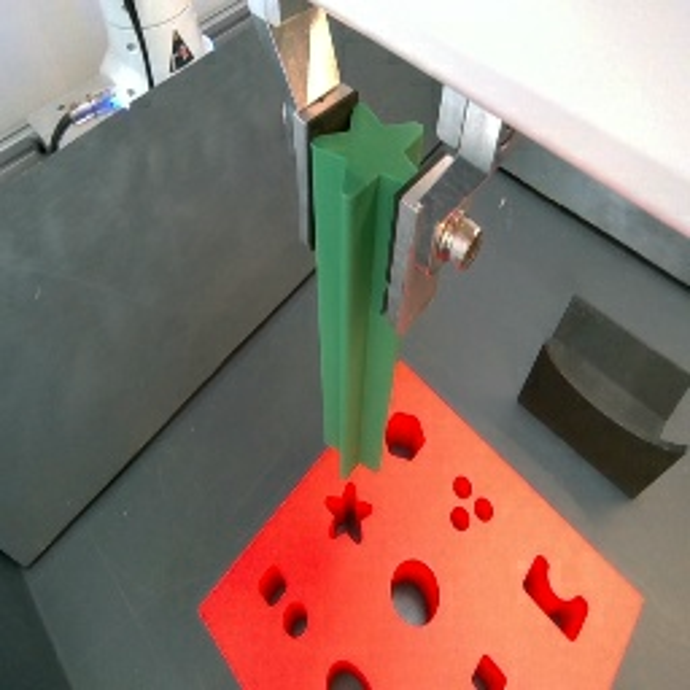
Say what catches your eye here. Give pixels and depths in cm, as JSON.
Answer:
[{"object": "red block", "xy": [499, 580], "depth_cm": 30.5}]

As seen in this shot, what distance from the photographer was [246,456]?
40.7cm

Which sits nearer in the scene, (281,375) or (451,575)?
(451,575)

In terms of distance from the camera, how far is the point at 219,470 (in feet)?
1.317

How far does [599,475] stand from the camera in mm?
388

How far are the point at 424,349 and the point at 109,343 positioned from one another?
0.312 metres

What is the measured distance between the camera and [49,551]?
0.372 metres

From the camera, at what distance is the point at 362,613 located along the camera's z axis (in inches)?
11.74

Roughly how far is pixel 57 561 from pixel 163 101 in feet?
1.092

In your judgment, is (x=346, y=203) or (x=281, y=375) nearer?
(x=346, y=203)

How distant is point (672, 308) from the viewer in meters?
0.471

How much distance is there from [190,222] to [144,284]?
65 mm

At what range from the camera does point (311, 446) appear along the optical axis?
41.0cm

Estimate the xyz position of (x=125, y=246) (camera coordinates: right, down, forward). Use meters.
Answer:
(-0.198, -0.071, 0.392)

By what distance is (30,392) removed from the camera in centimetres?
35.0

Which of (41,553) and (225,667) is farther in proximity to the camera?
(41,553)

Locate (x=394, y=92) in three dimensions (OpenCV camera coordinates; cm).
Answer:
(7.7, -25.5, 55.9)

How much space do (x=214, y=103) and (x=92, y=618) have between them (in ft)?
1.233
